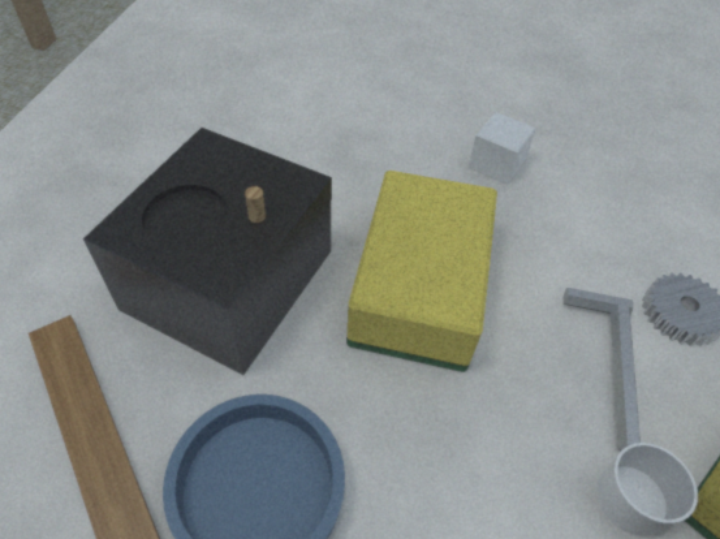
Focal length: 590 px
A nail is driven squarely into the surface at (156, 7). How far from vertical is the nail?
0 deg
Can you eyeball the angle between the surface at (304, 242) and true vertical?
0 deg
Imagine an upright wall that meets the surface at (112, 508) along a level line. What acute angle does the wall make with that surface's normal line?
0 deg
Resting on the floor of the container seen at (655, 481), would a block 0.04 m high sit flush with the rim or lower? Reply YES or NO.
NO
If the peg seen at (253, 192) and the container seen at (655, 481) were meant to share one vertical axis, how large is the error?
0.19 m
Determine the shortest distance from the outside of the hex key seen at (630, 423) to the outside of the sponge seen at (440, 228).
0.04 m
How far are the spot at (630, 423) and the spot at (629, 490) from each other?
0.03 m
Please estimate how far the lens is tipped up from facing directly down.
37 deg
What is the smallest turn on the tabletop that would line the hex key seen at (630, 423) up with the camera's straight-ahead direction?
9 deg
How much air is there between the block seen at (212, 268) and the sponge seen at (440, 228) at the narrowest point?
0.02 m
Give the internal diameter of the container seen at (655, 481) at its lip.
0.03 m
